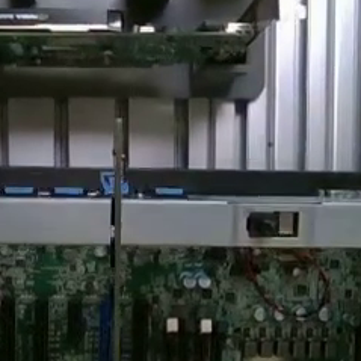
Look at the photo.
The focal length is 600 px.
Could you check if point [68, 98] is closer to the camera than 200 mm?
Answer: no
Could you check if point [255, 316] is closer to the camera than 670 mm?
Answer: yes
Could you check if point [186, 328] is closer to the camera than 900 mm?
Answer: yes
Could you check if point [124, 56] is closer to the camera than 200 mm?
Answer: no
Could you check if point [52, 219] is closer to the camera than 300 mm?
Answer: yes
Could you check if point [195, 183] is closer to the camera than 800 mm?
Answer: yes
